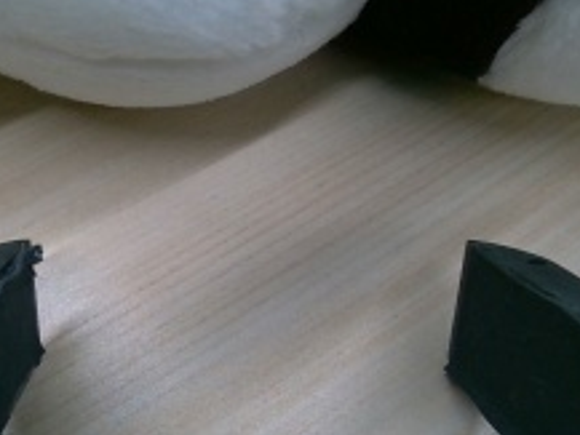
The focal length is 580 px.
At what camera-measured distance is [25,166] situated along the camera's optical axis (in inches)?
4.68

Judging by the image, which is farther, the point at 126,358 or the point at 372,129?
the point at 372,129

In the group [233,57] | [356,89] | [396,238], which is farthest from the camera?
[356,89]

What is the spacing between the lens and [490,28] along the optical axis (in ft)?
0.347

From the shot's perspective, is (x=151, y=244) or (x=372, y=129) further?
(x=372, y=129)

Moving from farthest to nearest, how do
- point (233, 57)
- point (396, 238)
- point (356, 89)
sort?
point (356, 89) > point (396, 238) > point (233, 57)

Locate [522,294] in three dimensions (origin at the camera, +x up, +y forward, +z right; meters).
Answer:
(-0.010, 0.080, 0.029)

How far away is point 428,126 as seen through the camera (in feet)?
0.455

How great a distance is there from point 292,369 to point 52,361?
4.4cm

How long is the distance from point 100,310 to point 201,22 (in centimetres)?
5.5

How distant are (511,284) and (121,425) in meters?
0.065

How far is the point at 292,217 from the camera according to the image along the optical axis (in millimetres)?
121

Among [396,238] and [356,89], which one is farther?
[356,89]

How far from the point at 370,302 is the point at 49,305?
0.200 ft

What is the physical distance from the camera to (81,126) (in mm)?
126

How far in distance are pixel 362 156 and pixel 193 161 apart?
0.121 ft

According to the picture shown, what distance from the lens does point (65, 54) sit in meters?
0.090

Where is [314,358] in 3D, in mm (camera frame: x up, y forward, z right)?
(-26, 106, 4)

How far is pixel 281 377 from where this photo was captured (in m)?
0.103

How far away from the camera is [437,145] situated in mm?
136

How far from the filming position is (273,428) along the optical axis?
0.324 ft

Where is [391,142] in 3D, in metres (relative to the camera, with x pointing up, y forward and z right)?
(0.016, 0.135, 0.022)

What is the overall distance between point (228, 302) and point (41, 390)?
0.123ft
